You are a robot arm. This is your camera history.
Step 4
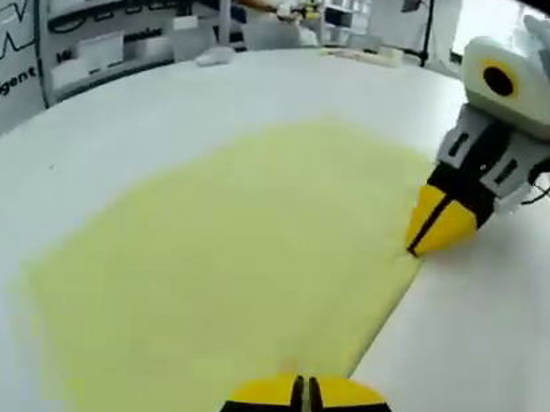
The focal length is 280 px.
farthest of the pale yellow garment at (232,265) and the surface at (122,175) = surface at (122,175)
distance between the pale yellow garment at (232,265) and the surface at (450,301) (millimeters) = 141
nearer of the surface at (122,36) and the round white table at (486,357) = round white table at (486,357)
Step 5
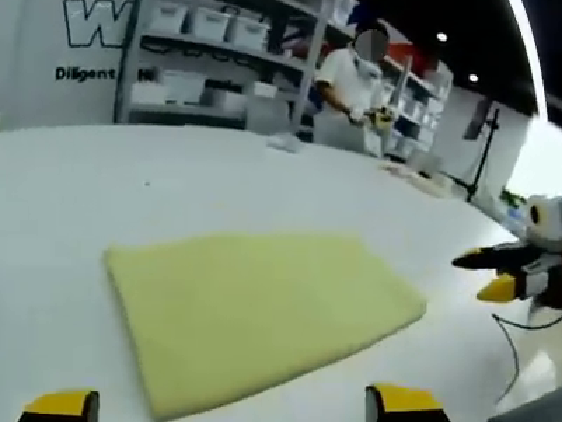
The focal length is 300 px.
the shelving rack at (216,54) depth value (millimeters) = 2605
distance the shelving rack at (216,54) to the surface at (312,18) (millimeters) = 995
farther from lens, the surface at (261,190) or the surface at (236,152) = surface at (236,152)
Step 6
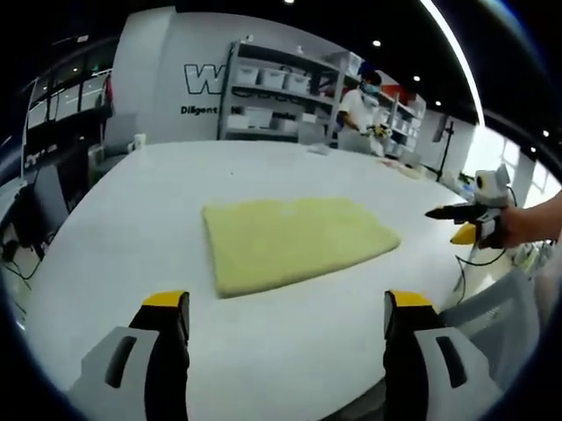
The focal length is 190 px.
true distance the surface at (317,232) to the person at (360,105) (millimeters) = 1622
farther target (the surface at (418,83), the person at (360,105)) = surface at (418,83)
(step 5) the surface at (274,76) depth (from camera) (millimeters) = 3036
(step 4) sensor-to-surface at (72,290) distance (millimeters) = 146
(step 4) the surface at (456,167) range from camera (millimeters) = 175
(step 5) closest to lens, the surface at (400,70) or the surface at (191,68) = surface at (191,68)
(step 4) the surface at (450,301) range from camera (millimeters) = 149
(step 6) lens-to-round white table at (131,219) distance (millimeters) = 279
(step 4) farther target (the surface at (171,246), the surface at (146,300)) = surface at (171,246)
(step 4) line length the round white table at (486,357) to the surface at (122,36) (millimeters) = 2583
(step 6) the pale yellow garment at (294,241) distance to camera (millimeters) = 318
